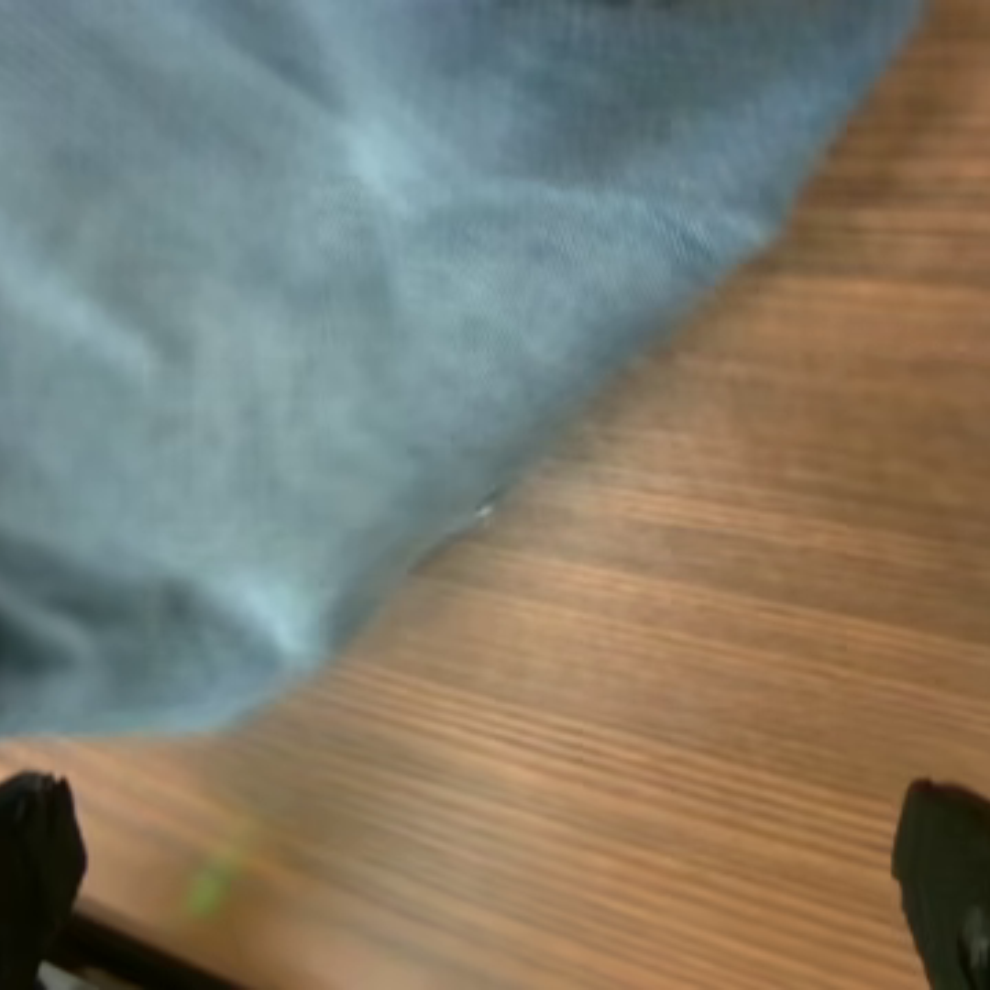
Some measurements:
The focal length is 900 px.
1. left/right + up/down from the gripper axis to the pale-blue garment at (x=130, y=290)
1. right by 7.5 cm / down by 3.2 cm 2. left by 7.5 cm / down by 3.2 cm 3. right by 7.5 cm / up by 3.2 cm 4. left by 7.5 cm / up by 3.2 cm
4
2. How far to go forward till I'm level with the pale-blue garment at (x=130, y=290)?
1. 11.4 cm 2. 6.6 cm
1
